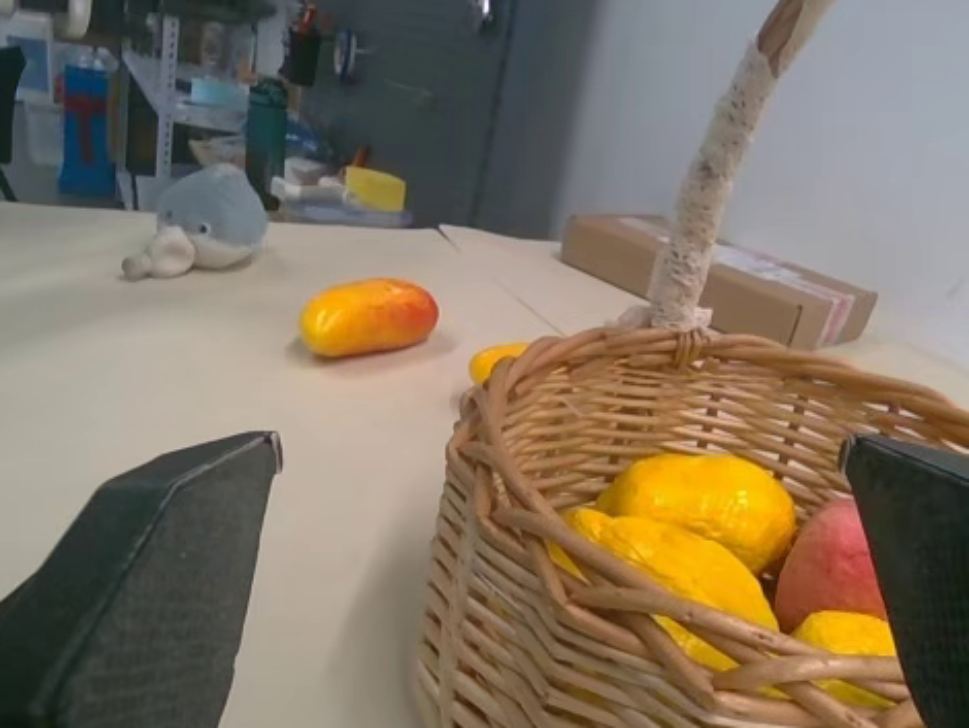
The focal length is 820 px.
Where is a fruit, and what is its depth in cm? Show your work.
Position in the image: (724, 500)
Opposite edges: (630, 467), (792, 533)
Size in the image = sqrt((792 - 630)^2 + (533 - 467)^2) = 175 px
True size ≈ 6.6 cm
Distance from the camera = focal length * true size / size in the image = 820 * 6.6 / 175 = 30.9 cm
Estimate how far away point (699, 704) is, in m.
0.161
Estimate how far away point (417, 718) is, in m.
0.254
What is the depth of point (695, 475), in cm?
31.4
